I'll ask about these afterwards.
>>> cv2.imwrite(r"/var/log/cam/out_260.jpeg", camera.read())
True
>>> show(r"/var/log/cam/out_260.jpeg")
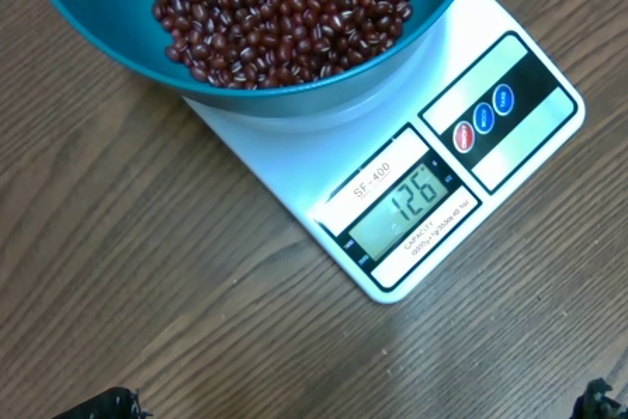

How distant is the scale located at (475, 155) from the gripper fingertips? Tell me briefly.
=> Measured at the fingertips, my distance to the scale located at (475, 155) is 16.9 centimetres.
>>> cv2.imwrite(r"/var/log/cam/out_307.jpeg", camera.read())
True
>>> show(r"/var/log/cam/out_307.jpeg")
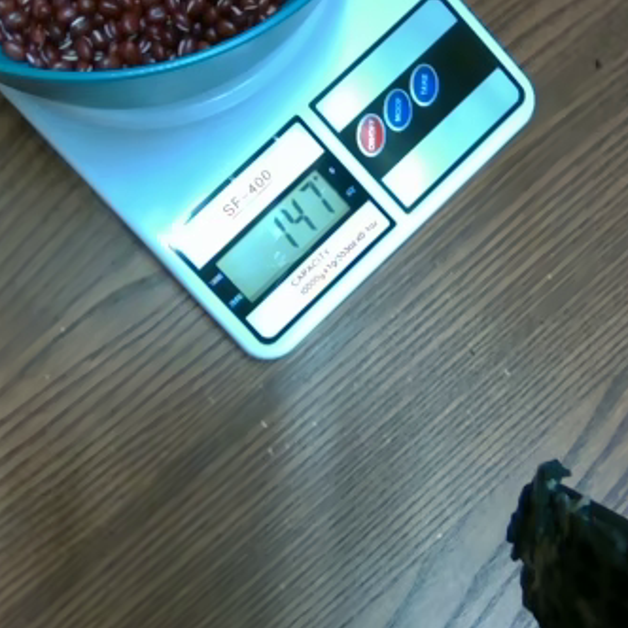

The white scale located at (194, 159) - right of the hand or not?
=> no
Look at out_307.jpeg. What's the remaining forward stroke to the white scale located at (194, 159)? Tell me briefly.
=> The axial distance from the jaws to the white scale located at (194, 159) is 15.4 centimetres.
